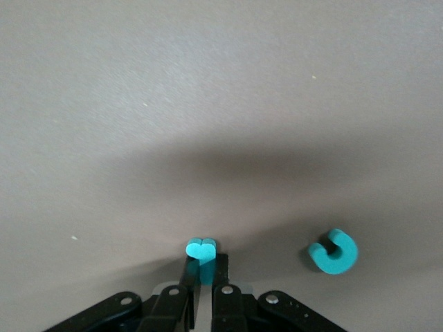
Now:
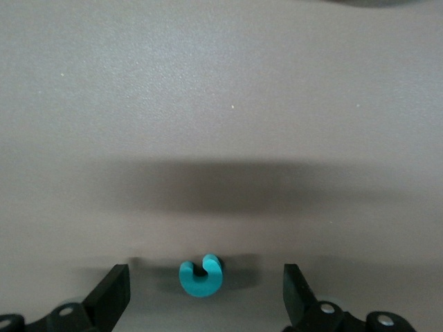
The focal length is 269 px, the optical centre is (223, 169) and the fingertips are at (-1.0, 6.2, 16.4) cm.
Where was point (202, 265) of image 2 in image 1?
[333, 241]
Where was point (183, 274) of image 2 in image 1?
[316, 255]
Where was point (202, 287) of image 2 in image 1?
[339, 263]
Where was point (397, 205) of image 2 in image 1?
out of view
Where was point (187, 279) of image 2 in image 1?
[321, 258]
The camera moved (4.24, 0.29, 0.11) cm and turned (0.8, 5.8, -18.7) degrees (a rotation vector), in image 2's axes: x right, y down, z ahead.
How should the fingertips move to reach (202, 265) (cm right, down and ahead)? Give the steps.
Match in image 1: (333, 241)
Lens distortion: small
Corrected for the turn = (333, 241) rotated by (-0.8, -5.8, 18.7) degrees = (275, 269)
Shift in x = 275 - 202 = 73 px
Pixels from centre = 275 - 223 = 52 px
Depth = (focal length * move right - pixels from centre * move ahead) / shift = (269 * 4.24 - 52 * 0.11) / 73 = (1140.56 - 5.72) / 73 = 1134.84 / 73 = 15.5 cm
Right of the camera = (x - centre x) * depth / focal length = (202 - 223) * 15.5 / 269 = -1.2 cm
Down from the camera = (y - centre y) * depth / focal length = (265 - 169) * 15.5 / 269 = 5.5 cm
From the fingertips = (right, down, depth) - fingertips = (-1.2, 5.5, 15.5) - (-1.0, 6.2, 16.4) = (-0.2, -0.7, -0.9) cm
Between the fingers? yes
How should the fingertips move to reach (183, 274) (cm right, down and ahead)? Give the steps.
Match in image 1: (316, 255)
Lens distortion: small
Corrected for the turn = (316, 255) rotated by (-0.8, -5.8, 18.7) degrees = (255, 278)
Shift in x = 255 - 183 = 72 px
Pixels from centre = 255 - 223 = 32 px
Depth = (focal length * move right - pixels from centre * move ahead) / shift = (269 * 4.24 - 32 * 0.11) / 72 = (1140.56 - 3.52) / 72 = 1137.04 / 72 = 15.8 cm
Right of the camera = (x - centre x) * depth / focal length = (183 - 223) * 15.8 / 269 = -2.3 cm
Down from the camera = (y - centre y) * depth / focal length = (274 - 169) * 15.8 / 269 = 6.2 cm
From the fingertips = (right, down, depth) - fingertips = (-2.3, 6.2, 15.8) - (-1.0, 6.2, 16.4) = (-1.3, 0.0, -0.6) cm
Between the fingers? yes
